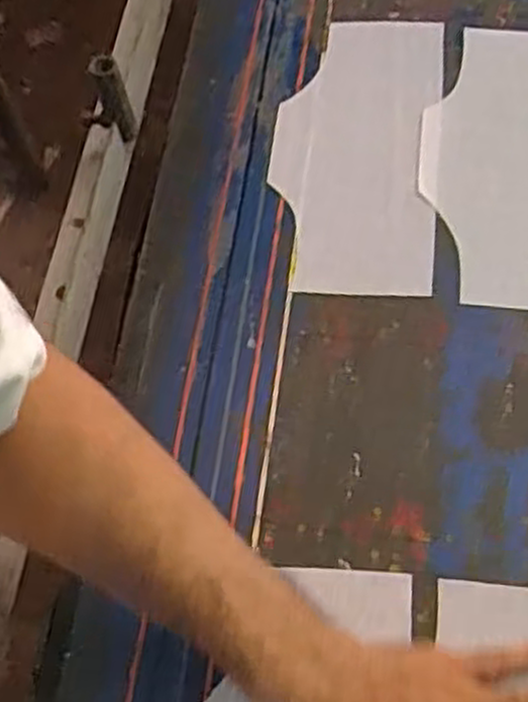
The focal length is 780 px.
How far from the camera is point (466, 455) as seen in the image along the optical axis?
51.3 cm

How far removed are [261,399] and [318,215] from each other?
16.4 centimetres

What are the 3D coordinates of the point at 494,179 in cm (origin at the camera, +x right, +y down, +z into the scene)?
(18.7, -13.7, 64.3)

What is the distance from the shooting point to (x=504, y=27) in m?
0.72

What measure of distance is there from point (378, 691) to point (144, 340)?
312mm

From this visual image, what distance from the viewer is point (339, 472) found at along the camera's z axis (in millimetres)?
516

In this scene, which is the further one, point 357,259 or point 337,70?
point 337,70

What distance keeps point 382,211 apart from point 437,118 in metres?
0.10

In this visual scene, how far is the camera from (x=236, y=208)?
657mm

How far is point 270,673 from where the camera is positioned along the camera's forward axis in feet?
1.24

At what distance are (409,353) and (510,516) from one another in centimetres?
14.0

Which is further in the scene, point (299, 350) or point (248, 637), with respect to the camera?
point (299, 350)

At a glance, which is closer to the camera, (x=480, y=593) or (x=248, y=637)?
(x=248, y=637)

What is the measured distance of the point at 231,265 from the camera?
63.2 centimetres

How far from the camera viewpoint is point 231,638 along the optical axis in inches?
14.80

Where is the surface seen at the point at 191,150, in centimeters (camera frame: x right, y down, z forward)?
(-5.9, -16.6, 70.3)

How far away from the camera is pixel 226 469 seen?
530 mm

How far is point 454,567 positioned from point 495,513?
0.05 m

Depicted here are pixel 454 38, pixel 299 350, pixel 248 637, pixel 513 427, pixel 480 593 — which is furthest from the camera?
pixel 454 38

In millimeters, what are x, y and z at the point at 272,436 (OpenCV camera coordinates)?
(6, 60, 540)

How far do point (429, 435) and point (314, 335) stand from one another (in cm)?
11.6

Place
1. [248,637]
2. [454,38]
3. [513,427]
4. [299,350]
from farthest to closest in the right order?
[454,38] > [299,350] > [513,427] > [248,637]

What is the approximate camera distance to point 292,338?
0.58m
